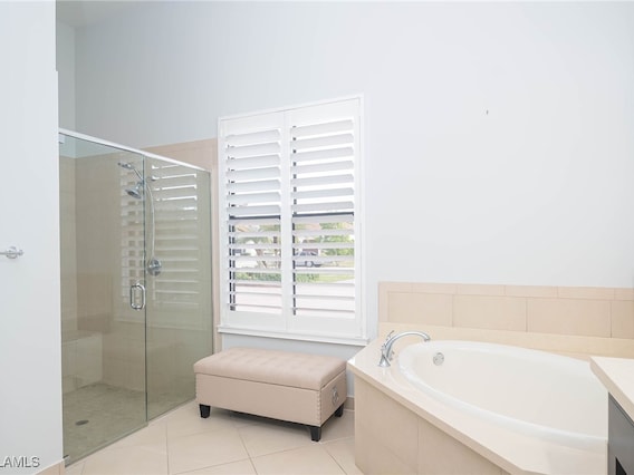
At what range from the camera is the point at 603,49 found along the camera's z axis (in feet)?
7.35

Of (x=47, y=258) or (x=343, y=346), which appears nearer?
(x=47, y=258)

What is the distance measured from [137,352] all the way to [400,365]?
1.72 m

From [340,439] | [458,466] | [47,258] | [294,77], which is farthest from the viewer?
[294,77]

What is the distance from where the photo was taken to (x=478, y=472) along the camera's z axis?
133cm

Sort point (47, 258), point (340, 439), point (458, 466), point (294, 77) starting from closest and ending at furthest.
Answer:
point (458, 466) < point (47, 258) < point (340, 439) < point (294, 77)

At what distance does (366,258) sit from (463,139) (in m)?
0.95

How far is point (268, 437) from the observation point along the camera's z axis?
245 cm

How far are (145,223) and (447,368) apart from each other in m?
2.06

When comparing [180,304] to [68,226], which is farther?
[180,304]

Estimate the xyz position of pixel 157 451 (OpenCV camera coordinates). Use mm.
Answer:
(-875, 1176, 2306)

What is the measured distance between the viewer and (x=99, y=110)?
3806 mm

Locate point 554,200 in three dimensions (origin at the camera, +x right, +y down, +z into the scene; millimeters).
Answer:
(1329, -210, 2337)

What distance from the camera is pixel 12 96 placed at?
1.84 m

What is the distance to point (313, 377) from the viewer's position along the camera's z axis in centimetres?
238

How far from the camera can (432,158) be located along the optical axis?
2.60m

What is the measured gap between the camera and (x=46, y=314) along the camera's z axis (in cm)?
195

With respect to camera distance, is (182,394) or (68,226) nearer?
(68,226)

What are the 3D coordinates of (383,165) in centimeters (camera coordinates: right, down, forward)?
(43, -47, 271)

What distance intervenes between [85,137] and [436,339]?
7.70 ft

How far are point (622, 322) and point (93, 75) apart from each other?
445cm

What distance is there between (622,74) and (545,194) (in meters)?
0.72

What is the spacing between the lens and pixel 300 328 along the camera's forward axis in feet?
9.65
